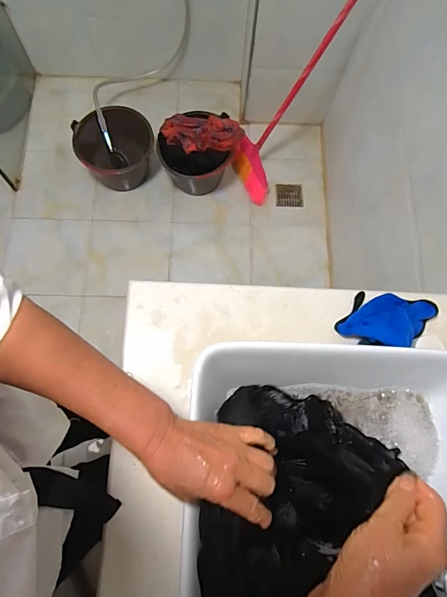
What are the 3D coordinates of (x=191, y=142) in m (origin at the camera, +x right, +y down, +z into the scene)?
(-0.112, -0.542, 1.378)

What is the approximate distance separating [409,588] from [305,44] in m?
1.357

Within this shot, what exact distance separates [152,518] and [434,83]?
3.842 feet

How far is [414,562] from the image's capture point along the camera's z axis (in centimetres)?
29.2

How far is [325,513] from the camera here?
42.5 centimetres

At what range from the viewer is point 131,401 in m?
0.384

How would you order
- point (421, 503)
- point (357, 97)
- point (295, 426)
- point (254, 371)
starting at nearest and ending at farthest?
1. point (421, 503)
2. point (295, 426)
3. point (254, 371)
4. point (357, 97)

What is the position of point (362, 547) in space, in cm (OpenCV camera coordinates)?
(10.7, 19.3, 30.6)

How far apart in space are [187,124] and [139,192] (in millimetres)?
314

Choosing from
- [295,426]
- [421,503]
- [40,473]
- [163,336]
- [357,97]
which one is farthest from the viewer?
[357,97]

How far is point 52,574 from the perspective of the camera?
0.451m

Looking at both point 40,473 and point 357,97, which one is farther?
point 357,97

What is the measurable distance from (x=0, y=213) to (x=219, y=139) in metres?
0.853

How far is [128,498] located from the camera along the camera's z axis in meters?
0.542

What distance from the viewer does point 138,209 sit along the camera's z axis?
1528 millimetres

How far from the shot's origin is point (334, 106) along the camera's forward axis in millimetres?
1411

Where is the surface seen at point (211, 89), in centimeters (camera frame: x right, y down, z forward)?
(-5.0, -89.8, 169.8)

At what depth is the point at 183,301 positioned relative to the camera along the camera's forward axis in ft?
2.062

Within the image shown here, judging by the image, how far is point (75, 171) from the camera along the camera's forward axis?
5.064 feet

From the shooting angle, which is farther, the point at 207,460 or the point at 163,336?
the point at 163,336

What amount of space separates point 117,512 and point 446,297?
1.959 feet

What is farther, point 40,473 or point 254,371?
point 254,371
